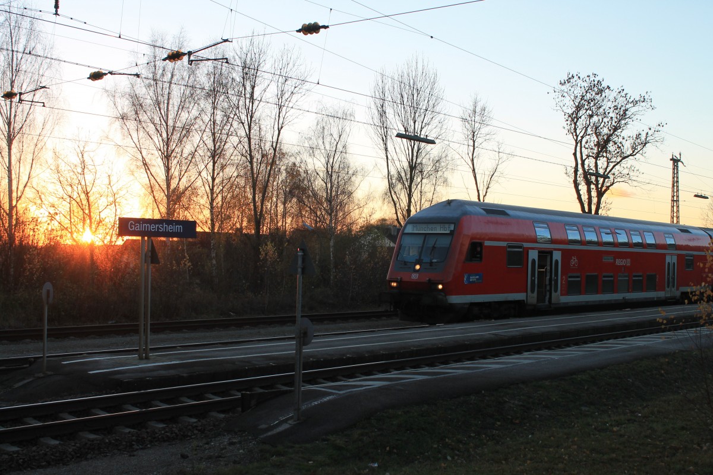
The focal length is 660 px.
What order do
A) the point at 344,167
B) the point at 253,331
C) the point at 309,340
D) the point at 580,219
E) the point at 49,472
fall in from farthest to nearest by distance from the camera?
the point at 344,167 > the point at 580,219 > the point at 253,331 > the point at 309,340 > the point at 49,472

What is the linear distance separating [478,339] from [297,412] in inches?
346

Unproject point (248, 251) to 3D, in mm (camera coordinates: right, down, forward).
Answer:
(-5604, 722, 34000)

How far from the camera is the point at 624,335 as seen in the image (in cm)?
1995

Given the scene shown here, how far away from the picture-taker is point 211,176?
1321 inches

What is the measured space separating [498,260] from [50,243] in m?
16.9

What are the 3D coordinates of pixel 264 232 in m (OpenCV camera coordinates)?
(-6.04, -0.33, 43.31)

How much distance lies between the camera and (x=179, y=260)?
109 feet

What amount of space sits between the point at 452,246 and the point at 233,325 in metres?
7.31

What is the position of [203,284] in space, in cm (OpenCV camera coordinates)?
(-722, 220, 3106)

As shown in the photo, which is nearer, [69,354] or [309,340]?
[309,340]

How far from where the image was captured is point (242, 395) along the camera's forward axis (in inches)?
376

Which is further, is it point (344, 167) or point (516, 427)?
point (344, 167)

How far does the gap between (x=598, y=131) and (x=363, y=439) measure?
127 feet

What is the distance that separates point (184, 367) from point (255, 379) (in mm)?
1404

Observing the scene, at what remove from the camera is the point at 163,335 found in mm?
18234

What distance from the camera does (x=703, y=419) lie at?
34.8ft

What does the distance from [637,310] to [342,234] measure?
20439mm

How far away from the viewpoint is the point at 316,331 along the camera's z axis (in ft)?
66.9

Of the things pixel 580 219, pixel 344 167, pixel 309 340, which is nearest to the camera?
pixel 309 340

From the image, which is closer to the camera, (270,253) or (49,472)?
(49,472)

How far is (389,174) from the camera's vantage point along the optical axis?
40.1 metres

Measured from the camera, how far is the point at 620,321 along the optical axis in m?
22.2
